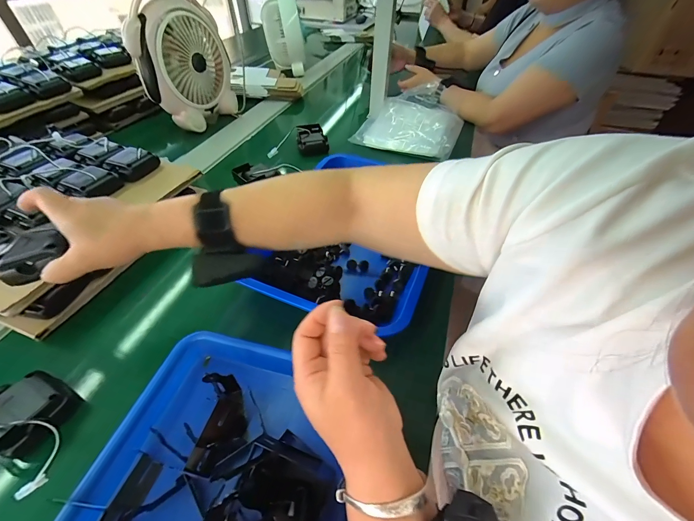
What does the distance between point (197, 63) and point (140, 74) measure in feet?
0.422

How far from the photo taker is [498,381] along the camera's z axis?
0.241 m

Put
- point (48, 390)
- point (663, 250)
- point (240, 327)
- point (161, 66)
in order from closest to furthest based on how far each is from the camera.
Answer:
point (663, 250) → point (48, 390) → point (240, 327) → point (161, 66)

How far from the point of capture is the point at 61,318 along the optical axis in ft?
1.320

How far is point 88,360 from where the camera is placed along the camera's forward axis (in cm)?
44.4

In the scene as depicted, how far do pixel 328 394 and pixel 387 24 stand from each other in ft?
2.864

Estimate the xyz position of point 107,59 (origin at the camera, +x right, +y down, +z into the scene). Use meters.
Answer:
(-0.620, -0.520, 0.774)

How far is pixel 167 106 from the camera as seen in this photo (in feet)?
2.361

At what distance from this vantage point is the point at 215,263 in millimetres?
307

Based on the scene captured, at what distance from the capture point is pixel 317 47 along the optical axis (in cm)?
181.8

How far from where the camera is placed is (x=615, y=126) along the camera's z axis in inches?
64.96

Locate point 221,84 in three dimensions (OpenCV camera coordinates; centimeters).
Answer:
(-34.4, -48.3, 82.0)

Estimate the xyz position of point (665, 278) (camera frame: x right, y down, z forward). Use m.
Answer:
(0.161, 0.009, 0.152)

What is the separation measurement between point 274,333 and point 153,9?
2.340ft

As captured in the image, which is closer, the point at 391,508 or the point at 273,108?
the point at 391,508

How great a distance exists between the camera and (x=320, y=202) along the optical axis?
0.313 m

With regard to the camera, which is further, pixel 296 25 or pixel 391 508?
pixel 296 25

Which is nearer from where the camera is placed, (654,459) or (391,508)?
(654,459)

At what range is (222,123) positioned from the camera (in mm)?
875

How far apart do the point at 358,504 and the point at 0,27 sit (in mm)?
2875

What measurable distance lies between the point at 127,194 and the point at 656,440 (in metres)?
0.677

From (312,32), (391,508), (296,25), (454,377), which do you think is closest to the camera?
(391,508)

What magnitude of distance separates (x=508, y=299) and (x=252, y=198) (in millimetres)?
250
